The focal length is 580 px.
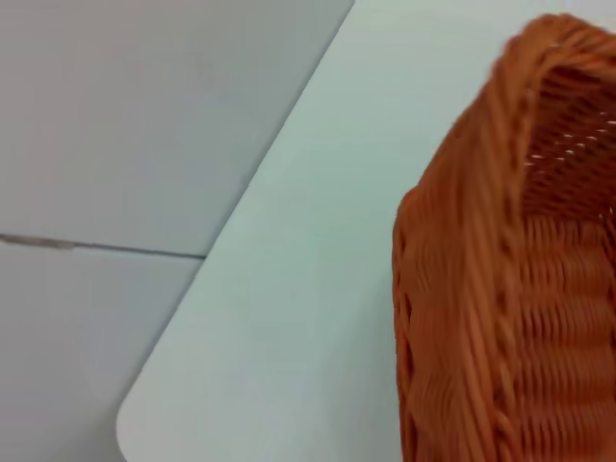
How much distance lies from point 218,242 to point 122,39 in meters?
0.201

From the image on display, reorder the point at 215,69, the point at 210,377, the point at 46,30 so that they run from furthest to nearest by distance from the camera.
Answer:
the point at 210,377, the point at 215,69, the point at 46,30

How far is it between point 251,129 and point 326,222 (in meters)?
0.091

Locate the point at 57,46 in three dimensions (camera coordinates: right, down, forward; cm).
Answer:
(-12.5, -9.6, 30.3)

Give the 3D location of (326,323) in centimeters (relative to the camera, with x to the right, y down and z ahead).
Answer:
(1.8, 6.4, 41.4)

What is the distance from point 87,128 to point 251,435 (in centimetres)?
24.4

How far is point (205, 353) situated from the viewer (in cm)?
47.8

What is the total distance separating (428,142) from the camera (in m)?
0.385

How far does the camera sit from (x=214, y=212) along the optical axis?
0.468 metres

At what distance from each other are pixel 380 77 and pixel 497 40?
8.2cm

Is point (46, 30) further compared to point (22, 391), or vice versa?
point (22, 391)

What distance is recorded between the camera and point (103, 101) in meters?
0.340

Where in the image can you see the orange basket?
(510,288)

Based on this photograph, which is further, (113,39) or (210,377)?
(210,377)

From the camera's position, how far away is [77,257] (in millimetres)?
397

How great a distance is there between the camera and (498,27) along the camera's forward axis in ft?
1.204

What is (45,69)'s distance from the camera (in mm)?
305

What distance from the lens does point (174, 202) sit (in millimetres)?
430
